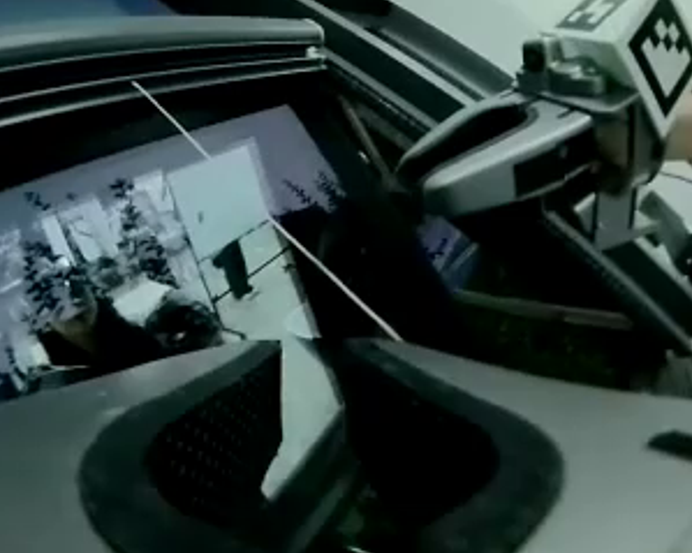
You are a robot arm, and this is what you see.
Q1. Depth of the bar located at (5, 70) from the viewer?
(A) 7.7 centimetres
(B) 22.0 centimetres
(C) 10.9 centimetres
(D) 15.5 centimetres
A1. D

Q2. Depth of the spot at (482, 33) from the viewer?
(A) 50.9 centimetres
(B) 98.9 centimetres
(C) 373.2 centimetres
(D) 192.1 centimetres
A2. B

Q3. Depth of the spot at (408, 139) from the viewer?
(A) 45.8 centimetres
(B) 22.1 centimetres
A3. A

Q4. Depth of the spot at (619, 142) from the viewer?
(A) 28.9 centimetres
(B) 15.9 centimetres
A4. B

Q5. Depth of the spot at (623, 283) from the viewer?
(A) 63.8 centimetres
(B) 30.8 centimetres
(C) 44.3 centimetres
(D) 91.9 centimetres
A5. C

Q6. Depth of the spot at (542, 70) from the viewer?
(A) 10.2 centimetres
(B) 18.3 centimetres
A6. B

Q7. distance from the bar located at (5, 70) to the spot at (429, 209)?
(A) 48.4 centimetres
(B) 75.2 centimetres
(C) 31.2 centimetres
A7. C

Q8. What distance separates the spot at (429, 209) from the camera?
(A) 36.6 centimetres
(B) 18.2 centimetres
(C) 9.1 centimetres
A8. B

